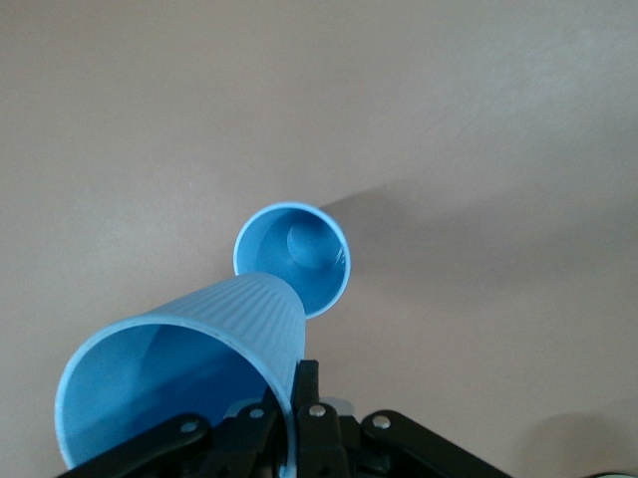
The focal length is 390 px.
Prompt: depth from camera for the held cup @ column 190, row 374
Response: 195 mm.

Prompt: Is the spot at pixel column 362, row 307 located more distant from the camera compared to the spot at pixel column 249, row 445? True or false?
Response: True.

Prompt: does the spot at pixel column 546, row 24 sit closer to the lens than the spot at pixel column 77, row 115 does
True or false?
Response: True.

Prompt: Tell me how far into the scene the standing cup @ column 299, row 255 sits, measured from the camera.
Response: 361 mm.

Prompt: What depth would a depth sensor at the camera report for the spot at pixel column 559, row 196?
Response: 331 mm.

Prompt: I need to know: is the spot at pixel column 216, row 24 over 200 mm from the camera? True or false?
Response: True.

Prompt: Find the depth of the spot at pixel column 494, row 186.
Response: 338 mm.

